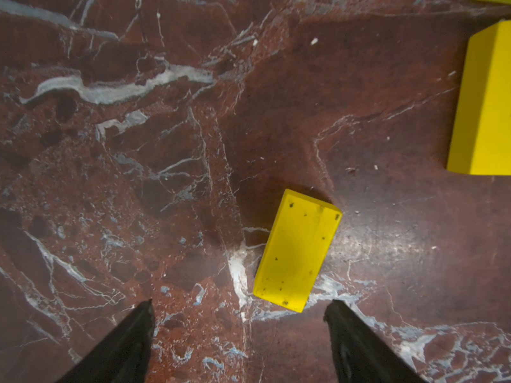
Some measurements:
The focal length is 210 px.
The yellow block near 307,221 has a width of 3.1 cm.
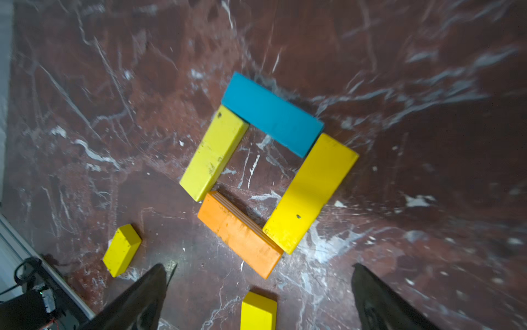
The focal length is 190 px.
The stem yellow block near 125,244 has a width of 3.3 cm.
